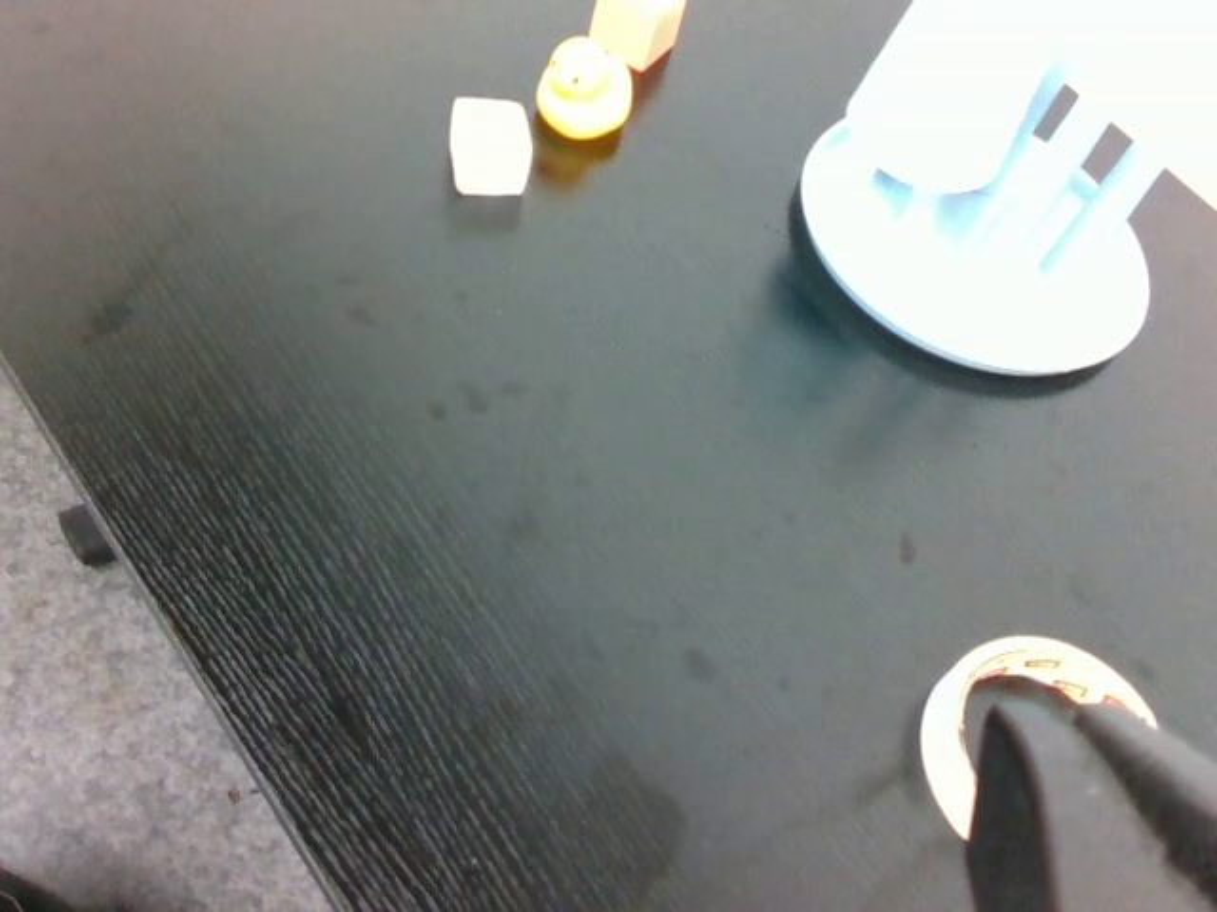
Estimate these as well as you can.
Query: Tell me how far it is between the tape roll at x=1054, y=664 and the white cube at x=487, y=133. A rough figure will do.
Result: 36 cm
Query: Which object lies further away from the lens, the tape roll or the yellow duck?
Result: the yellow duck
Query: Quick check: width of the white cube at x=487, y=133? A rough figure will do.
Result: 4 cm
